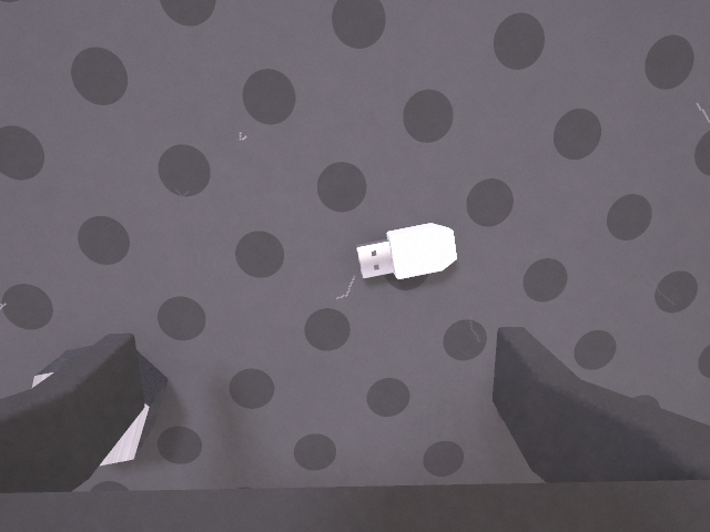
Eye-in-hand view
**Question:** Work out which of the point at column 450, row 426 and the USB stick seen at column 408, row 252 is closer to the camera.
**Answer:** The USB stick seen at column 408, row 252, it seems.

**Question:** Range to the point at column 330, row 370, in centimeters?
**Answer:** Close to 18.3 centimeters.

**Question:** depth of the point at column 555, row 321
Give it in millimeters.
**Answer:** Looks like 184 millimeters.

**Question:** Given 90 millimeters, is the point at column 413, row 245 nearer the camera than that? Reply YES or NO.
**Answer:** NO

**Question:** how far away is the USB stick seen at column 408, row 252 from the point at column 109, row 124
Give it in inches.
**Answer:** I get 4.4 inches.

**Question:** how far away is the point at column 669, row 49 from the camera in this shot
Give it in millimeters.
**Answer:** Estimated at 160 millimeters.

